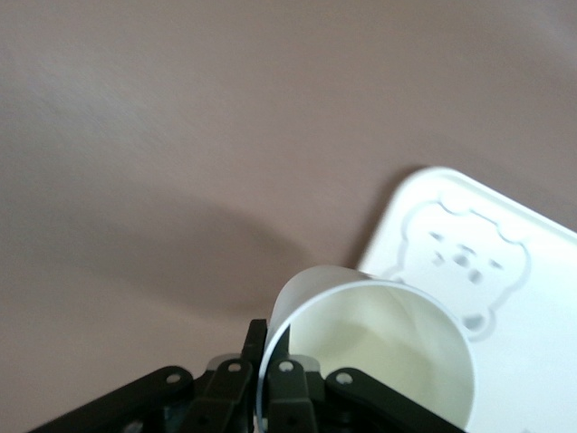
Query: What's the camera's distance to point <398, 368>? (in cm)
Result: 17.8 centimetres
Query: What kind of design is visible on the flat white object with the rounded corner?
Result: A cartoon animal resembling a bear
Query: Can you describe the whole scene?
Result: A black gripper is holding the rim of a white cup at the bottom of the view. To the right is a white, tray-like object with a cartoon animal on it, and both are seen over a plain brownish surface with soft shadows.
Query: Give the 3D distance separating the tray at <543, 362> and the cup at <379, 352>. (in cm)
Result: 16.6 centimetres
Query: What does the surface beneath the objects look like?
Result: A plain, smooth brownish surface
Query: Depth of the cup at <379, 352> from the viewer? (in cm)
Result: 19.2 centimetres
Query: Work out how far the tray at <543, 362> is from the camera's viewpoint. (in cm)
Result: 26.4 centimetres
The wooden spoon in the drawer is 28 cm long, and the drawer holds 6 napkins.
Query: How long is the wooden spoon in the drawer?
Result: The wooden spoon is 28 cm long.
